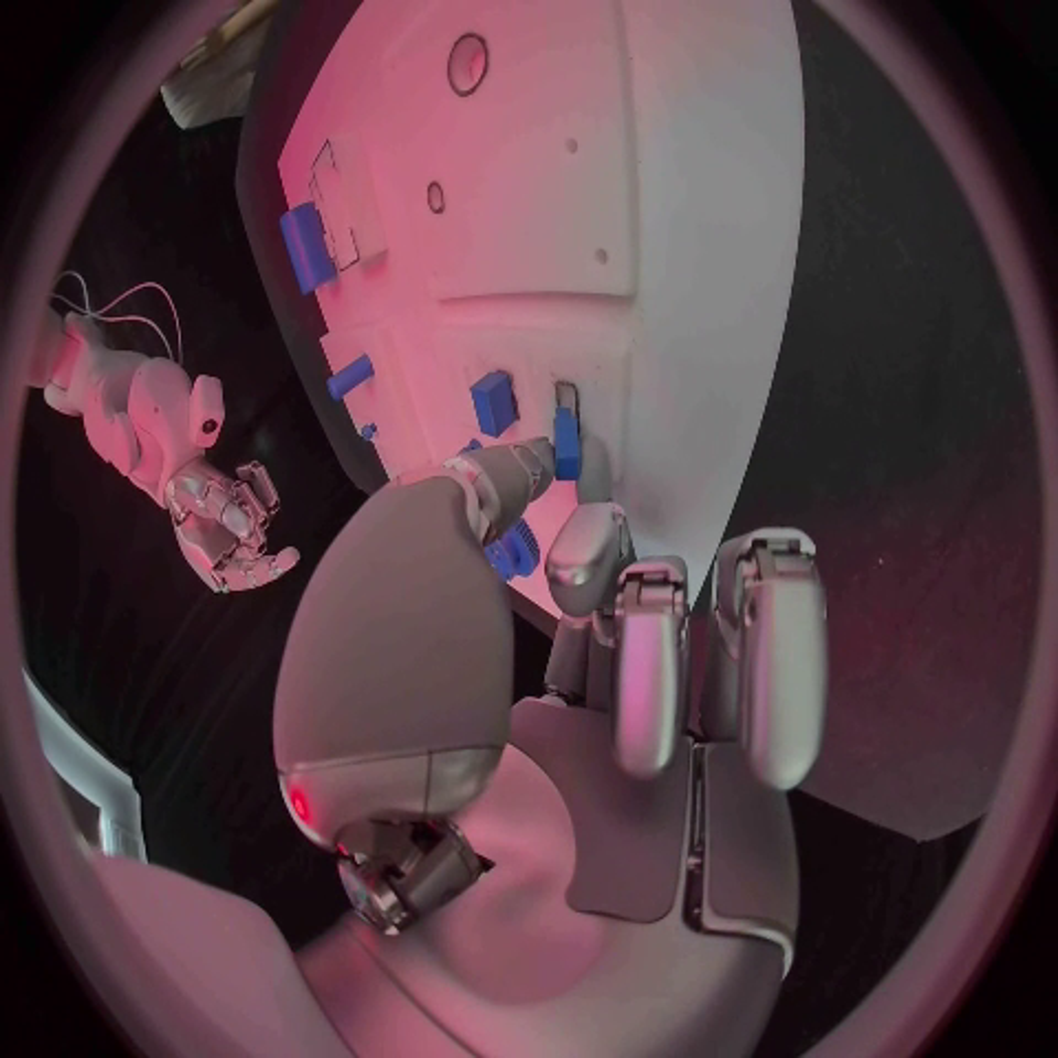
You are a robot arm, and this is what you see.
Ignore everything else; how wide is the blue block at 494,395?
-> 0.7 inches.
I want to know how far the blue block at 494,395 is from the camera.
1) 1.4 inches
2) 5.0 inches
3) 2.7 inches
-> 2
